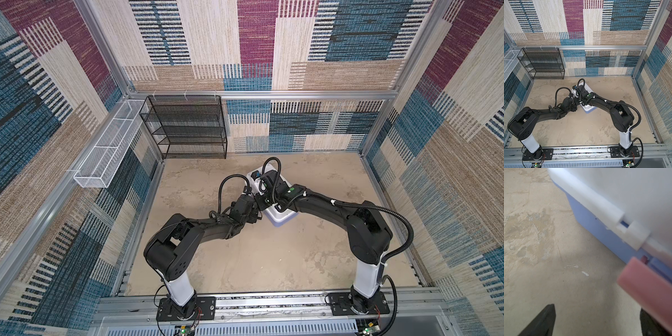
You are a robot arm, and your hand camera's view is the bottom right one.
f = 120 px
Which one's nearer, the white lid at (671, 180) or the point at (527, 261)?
The white lid at (671, 180).

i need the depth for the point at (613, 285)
About 13.7 centimetres.

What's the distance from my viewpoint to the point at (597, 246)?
About 15.5 centimetres.

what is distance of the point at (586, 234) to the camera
About 16.2 centimetres.

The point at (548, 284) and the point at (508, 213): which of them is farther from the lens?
The point at (508, 213).

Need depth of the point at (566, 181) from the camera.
About 9.0 centimetres.

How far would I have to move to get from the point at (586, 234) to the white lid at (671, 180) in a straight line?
About 12.5 centimetres.

